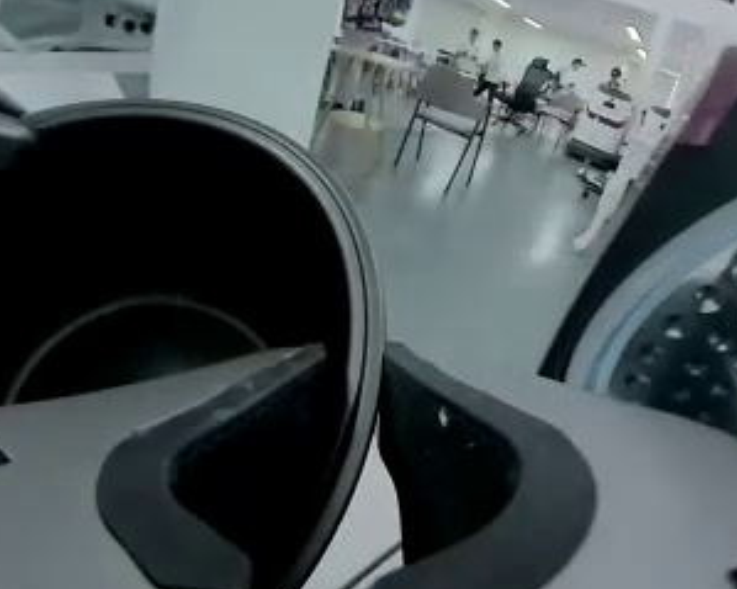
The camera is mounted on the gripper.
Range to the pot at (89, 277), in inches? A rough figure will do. Roughly 7 in.
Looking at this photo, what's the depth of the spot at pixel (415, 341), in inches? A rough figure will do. Roughly 56 in.
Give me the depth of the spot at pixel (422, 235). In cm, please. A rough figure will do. Roughly 195 cm.
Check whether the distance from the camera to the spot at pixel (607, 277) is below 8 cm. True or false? False.
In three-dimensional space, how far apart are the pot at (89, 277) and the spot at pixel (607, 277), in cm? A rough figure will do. Roughly 24 cm.
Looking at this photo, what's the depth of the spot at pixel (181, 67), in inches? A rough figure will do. Roughly 17 in.
